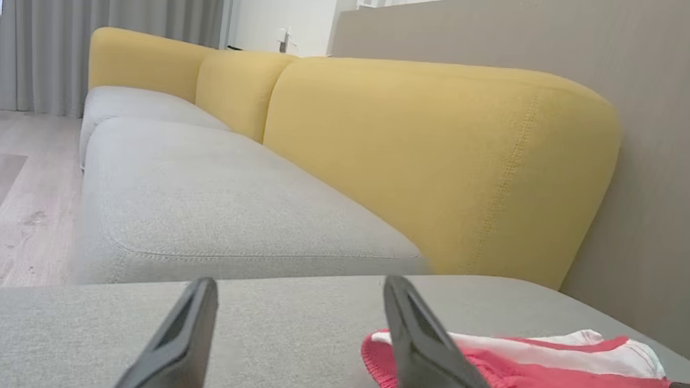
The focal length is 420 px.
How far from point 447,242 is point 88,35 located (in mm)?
3258

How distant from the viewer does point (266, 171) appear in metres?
0.981

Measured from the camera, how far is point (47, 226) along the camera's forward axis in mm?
1238

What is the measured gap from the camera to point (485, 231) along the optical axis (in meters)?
0.773

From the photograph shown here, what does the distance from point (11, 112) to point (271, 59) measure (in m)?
2.257

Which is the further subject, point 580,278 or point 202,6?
point 202,6

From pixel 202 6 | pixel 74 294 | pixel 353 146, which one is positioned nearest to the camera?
pixel 74 294

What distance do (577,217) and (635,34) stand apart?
1.250 feet

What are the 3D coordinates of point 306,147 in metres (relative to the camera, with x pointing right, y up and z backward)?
(-0.120, 0.140, -1.340)

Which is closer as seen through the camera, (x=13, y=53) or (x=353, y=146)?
(x=353, y=146)

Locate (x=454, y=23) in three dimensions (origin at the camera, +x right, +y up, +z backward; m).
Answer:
(0.312, 0.488, -1.341)

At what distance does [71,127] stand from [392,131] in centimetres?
262.1

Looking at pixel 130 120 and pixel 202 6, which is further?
pixel 202 6

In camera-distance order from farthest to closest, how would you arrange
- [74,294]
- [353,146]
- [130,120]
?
1. [130,120]
2. [353,146]
3. [74,294]

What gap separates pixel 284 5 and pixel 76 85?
5.884 feet

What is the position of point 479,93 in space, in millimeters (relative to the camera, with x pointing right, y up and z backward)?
(241, 178, -827)

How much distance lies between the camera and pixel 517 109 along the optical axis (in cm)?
76.0

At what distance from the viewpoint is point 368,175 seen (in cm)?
103.5

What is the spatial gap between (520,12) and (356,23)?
79.0 cm

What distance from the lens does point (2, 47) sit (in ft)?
9.044

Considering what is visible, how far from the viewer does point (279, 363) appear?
0.910ft

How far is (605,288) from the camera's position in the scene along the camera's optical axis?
2.876 feet

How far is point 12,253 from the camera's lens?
1026 mm
